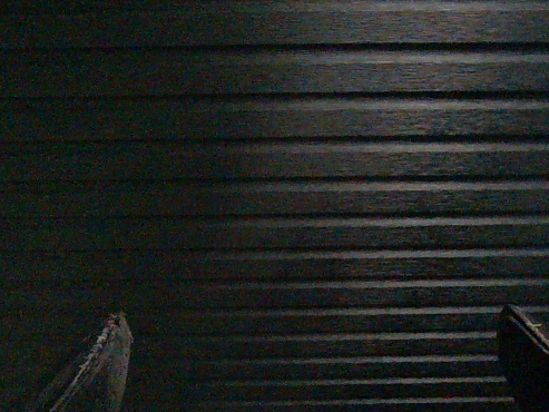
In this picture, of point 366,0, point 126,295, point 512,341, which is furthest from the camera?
point 126,295

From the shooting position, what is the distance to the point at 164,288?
0.281 m

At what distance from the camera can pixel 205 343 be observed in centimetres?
30.2

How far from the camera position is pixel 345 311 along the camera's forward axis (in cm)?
29.5

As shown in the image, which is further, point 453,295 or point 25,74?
point 453,295

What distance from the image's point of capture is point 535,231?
0.894ft

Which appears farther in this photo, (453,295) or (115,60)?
(453,295)

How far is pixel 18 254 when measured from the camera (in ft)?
0.873

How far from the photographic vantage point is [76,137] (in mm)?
238

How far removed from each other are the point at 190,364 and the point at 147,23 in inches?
8.60

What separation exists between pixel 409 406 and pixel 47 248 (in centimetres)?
28.0

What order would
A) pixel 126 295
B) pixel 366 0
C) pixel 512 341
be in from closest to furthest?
pixel 512 341
pixel 366 0
pixel 126 295

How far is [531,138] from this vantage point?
0.249m

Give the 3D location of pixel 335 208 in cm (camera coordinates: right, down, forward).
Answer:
(3.5, 0.2, 26.1)

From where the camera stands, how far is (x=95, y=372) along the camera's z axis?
8.0cm

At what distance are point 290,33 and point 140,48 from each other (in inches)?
2.86

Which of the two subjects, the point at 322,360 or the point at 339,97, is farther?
the point at 322,360

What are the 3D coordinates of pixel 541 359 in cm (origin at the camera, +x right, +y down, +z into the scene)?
(4.9, 2.8, 8.1)

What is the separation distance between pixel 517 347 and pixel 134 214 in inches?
8.41

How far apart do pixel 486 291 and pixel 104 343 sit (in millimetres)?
269

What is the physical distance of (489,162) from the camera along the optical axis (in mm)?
253

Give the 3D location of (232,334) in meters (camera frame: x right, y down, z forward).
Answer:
(-0.029, 0.088, 0.301)

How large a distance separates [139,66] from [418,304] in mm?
222
